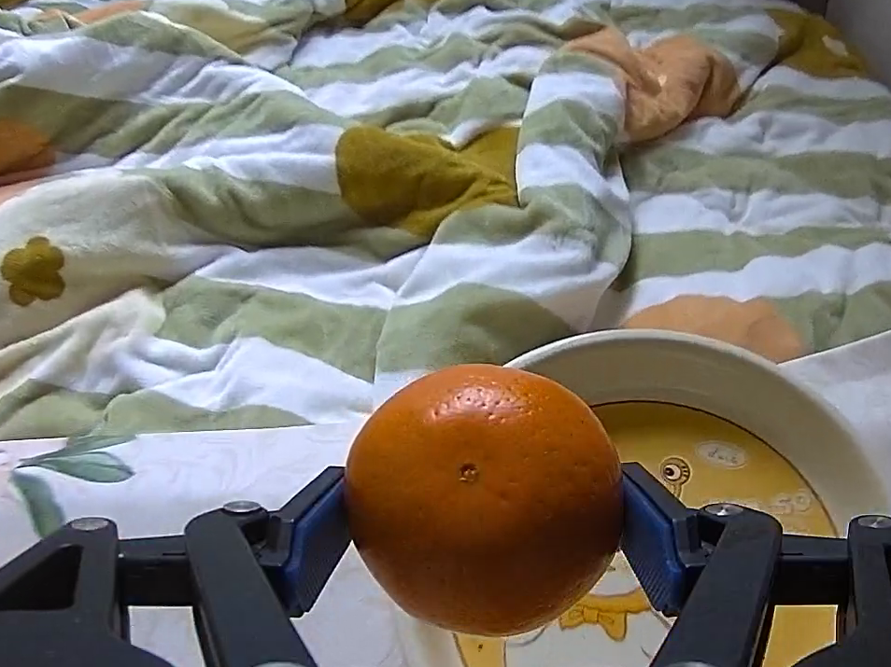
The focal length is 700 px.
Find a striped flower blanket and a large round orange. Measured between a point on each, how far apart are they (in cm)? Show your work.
Striped flower blanket: pixel (275, 177), depth ≈ 59.7 cm
Large round orange: pixel (482, 480), depth ≈ 11.6 cm
Difference in the image plane ≈ 24.4 cm
Depth difference = 59.7 - 11.6 = 48.1 cm
Distance = √(difference in the image plane² + depth difference²) = √(24.4² + 48.1²) = 53.9 cm
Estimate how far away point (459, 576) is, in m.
0.115
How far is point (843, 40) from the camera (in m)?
0.962
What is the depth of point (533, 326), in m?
0.491
